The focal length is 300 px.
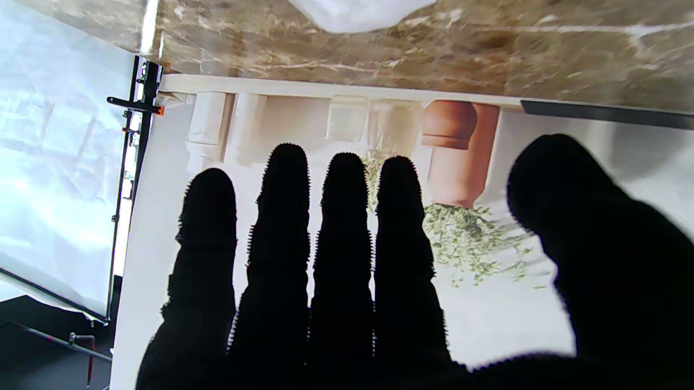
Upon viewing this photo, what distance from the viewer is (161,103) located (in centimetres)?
71.2

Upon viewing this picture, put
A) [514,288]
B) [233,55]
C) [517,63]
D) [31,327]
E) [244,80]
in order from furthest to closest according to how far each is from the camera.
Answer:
[31,327] → [244,80] → [514,288] → [233,55] → [517,63]

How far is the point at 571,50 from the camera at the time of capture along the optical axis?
24.0cm

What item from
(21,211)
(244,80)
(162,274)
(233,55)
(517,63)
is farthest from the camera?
(21,211)

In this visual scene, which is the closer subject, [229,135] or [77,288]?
[229,135]

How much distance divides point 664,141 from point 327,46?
0.462 metres

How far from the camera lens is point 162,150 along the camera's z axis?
2.333 feet

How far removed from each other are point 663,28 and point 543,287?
1.226ft

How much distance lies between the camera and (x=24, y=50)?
1360mm

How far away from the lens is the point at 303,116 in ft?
1.887

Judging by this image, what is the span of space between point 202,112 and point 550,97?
638 mm

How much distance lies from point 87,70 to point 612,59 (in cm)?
185.0

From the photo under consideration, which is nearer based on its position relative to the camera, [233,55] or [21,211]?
[233,55]

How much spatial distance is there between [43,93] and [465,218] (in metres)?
1.897

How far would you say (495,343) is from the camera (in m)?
0.473

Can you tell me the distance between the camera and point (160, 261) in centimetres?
69.1

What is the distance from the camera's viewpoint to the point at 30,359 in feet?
5.638

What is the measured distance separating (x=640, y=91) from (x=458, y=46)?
0.659 feet

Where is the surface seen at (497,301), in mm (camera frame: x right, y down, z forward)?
(256, 171, 468)

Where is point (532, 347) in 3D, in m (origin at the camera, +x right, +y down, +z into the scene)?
(0.304, 0.240, 0.458)

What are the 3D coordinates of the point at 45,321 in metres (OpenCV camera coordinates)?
(-1.859, 0.817, 1.850)

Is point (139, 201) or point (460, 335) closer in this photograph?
point (460, 335)

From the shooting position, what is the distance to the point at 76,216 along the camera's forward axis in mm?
1450
